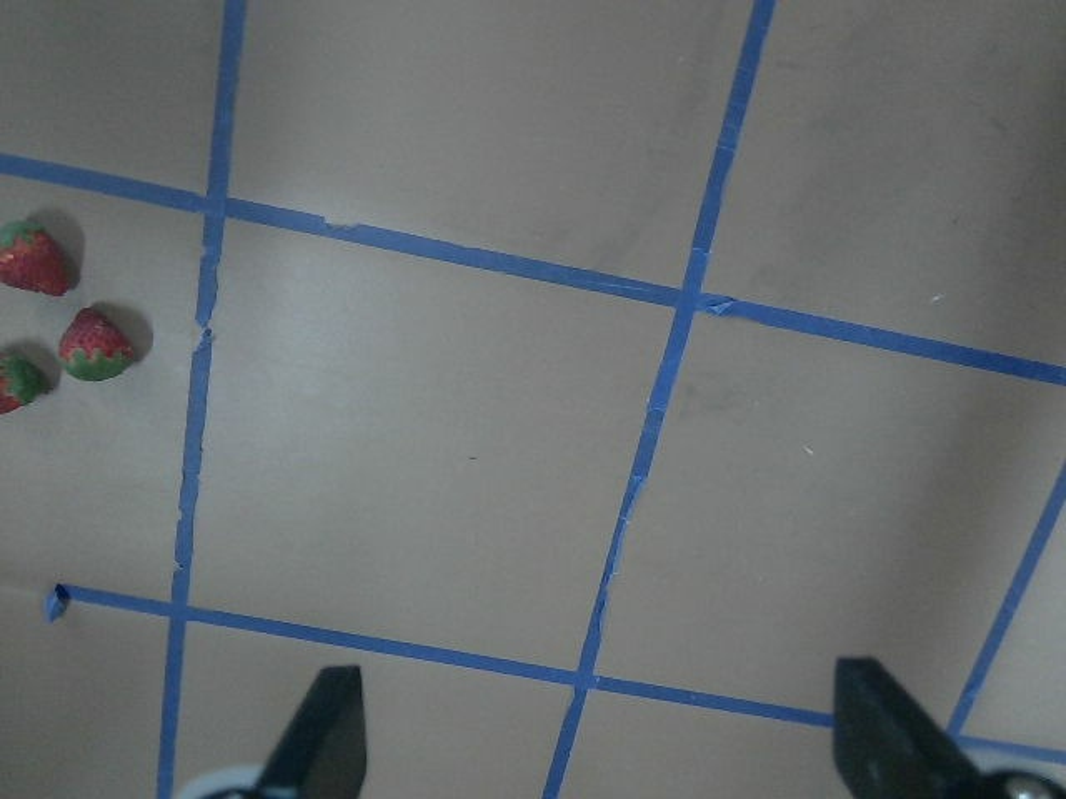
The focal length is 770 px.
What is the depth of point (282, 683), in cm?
46.3
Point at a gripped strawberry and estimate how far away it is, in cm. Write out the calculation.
Pixel: (30, 258)
Edges: (34, 223), (34, 290)
Size in the image = 290 - 223 = 67 px
True size: about 3.2 cm
Distance from the camera = focal length * true size / size in the image = 770 * 3.2 / 67 = 36.8 cm
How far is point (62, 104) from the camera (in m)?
0.367
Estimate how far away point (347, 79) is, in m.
0.365
